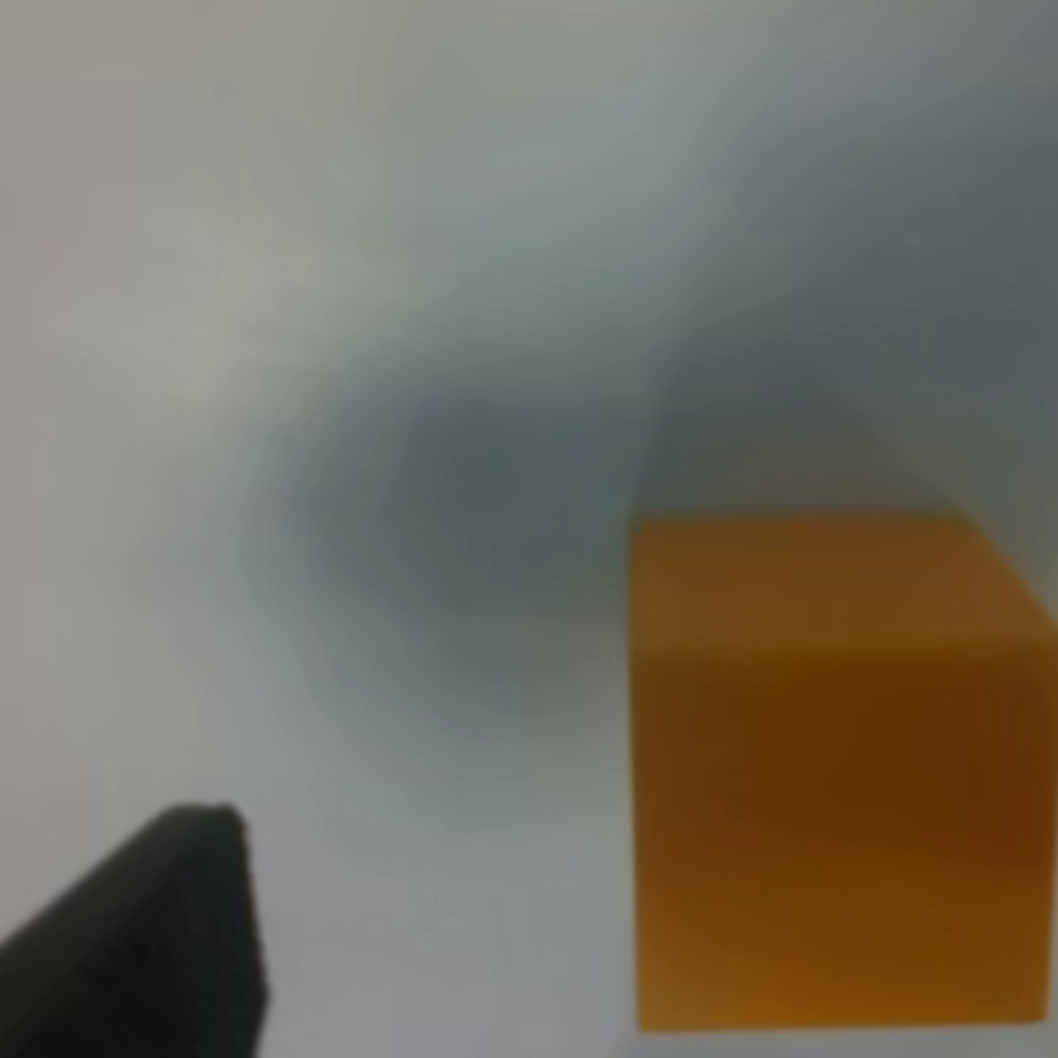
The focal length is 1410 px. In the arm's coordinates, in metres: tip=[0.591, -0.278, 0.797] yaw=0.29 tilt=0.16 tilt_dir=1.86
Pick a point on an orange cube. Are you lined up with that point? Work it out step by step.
Orange cube: pixel (841, 764)
Where the gripper would land: (686, 812)
Error right in the picture ≈ 0.015 m
Error up in the picture ≈ 0.005 m
Picture right, in the arm's axes = (cos(yaw), sin(yaw)) = (cos(0.29), sin(0.29)) = (0.958, 0.286)
Picture up, in the arm's axes = (-sin(yaw), cos(yaw)) = (-0.286, 0.958)
Move = error right × picture right + error up × picture up = 0.015 × (0.958, 0.286) + 0.005 × (-0.286, 0.958) = (0.013, 0.009) m
Goal = tip + move = (0.591, -0.278) + (0.013, 0.009) = (0.604, -0.269) m
Length of the move = √(0.013² + 0.009²) = 0.016 m
Lined up (within 0.02 m)? 0.016 < 0.02, so yes
